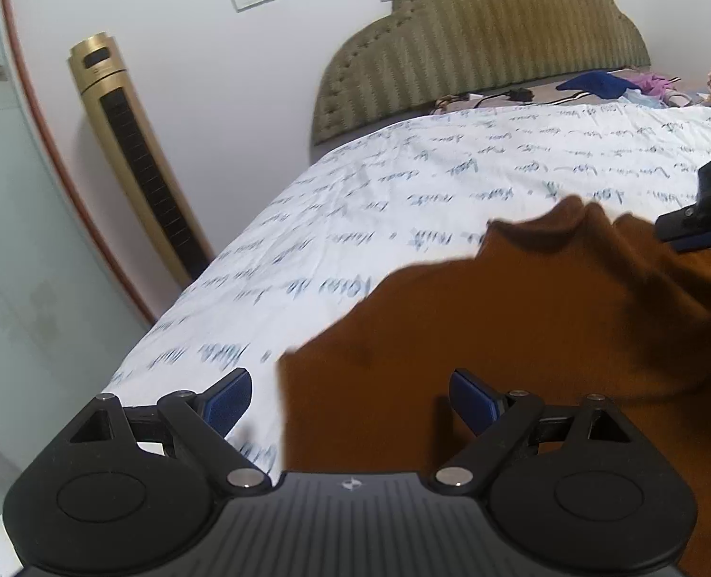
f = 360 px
Q: Let me check the distance from the bed sheet @ column 403, row 219 to the olive padded headboard @ column 474, row 53.
A: The segment joining the bed sheet @ column 403, row 219 and the olive padded headboard @ column 474, row 53 has a length of 42.1 inches.
Q: Let me check the distance from the brown knit garment @ column 522, row 343 to the gold tower fan @ column 133, row 162.
A: The segment joining the brown knit garment @ column 522, row 343 and the gold tower fan @ column 133, row 162 has a length of 32.8 inches.
Q: Let me check the distance from the surface at column 567, row 145 to the surface at column 448, row 352.
A: The segment joining the surface at column 567, row 145 and the surface at column 448, row 352 has a length of 14.2 inches.
Q: Let me check the distance from the surface at column 633, row 322 to the surface at column 298, row 51.
A: The segment joining the surface at column 633, row 322 and the surface at column 298, row 51 has a length of 42.2 inches.
Q: Let me check the distance from the surface at column 434, row 356 to the surface at column 446, row 526.
A: The segment joining the surface at column 434, row 356 and the surface at column 446, row 526 has a length of 5.6 inches.
Q: Looking at this photo, what's the depth of the brown knit garment @ column 522, row 343?
A: In camera coordinates, the brown knit garment @ column 522, row 343 has a depth of 6.9 inches.
